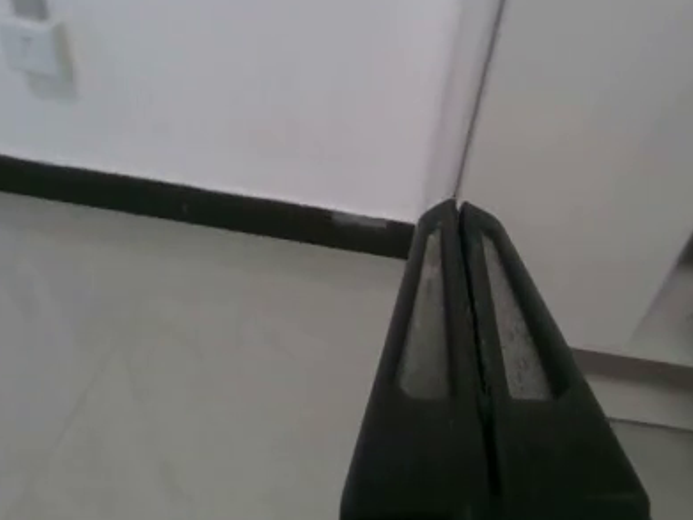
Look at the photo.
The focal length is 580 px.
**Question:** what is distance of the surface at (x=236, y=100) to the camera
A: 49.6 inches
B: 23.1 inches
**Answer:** B

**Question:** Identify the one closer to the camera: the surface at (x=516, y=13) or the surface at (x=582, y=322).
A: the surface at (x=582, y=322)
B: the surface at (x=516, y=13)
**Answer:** B

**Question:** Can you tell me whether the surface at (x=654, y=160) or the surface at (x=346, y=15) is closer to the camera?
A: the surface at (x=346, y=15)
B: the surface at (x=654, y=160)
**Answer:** B

